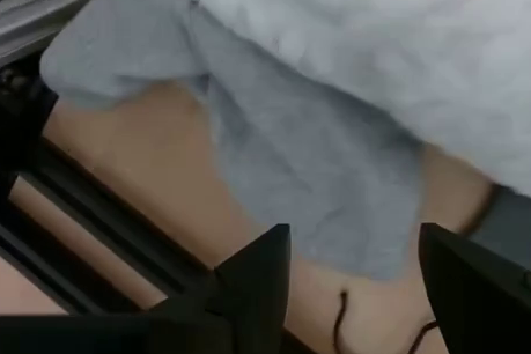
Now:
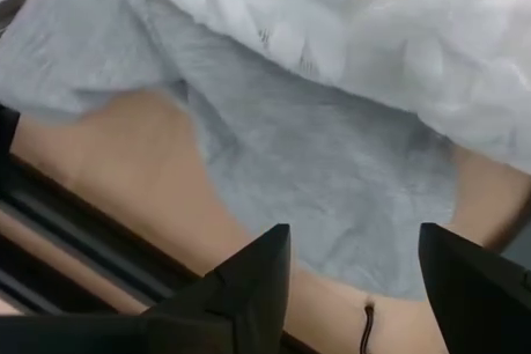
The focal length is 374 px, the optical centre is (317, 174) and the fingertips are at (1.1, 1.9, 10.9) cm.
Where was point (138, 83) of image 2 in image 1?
[172, 74]
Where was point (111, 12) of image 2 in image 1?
[159, 15]
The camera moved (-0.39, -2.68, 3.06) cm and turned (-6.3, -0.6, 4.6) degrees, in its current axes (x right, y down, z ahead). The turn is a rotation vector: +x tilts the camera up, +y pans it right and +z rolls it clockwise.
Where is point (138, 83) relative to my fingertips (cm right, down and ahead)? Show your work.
Match in image 1: (172, 74)
Lens distortion: small
Without the rotation = (172, 74) rotated by (6.3, 0.6, -4.6) degrees = (162, 41)
Shift in y = 41 - 83 = -42 px
Pixels from centre = 41 - 174 = -133 px
Depth = (focal length * move down - pixels from centre * move ahead) / shift = (374 * (-2.68) - (-133) * 3.06) / (-42) = (-1002.32 - (-406.98)) / (-42) = -595.34 / (-42) = 14.2 cm
Right of the camera = (x - centre x) * depth / focal length = (138 - 317) * 14.2 / 374 = -6.8 cm
Down from the camera = (y - centre y) * depth / focal length = (83 - 174) * 14.2 / 374 = -3.5 cm
From the fingertips = (right, down, depth) - fingertips = (-6.8, -3.5, 14.2) - (1.1, 1.9, 10.9) = (-7.9, -5.4, 3.3) cm
Between the fingers? no
